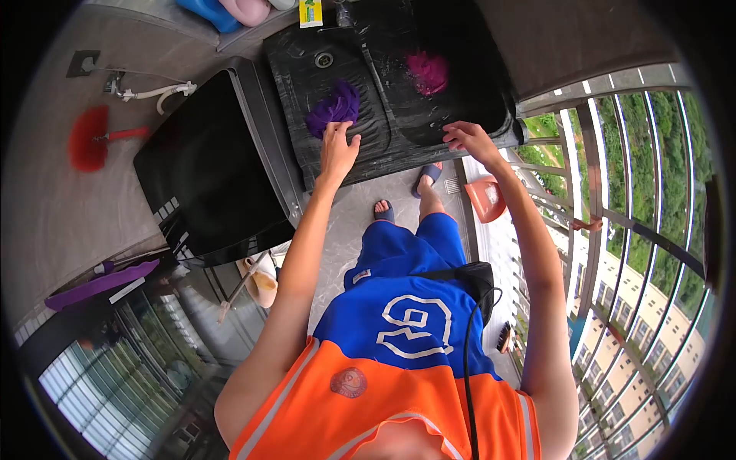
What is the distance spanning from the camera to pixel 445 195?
1375 millimetres

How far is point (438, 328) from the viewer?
1.133 ft

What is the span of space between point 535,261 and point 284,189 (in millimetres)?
573

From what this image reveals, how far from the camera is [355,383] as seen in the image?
8.13 inches

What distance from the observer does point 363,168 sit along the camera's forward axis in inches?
24.62

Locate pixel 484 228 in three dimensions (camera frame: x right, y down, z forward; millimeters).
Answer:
(755, -35, 1305)

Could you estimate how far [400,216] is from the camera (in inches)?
56.82

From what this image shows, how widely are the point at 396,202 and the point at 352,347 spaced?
1235 millimetres

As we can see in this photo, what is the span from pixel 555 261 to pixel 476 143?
0.805 ft

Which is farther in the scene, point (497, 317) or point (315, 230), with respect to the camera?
point (497, 317)

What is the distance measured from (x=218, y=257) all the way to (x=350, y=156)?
875 millimetres

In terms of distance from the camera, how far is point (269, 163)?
21.04 inches

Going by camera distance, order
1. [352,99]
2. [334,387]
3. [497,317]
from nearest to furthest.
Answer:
[334,387] < [352,99] < [497,317]

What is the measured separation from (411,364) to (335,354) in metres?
0.089

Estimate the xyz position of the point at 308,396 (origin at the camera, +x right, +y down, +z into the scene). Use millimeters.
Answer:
(-50, 155, 183)

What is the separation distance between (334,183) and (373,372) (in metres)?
0.326

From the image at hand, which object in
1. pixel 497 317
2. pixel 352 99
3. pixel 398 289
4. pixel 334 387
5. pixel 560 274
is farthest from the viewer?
pixel 497 317

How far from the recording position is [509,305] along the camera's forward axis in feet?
4.731

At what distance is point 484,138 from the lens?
0.358 meters

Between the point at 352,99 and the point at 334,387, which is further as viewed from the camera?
the point at 352,99

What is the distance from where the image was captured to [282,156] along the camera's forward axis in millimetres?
576

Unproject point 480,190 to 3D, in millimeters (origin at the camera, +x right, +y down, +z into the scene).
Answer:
(689, -252, 1222)
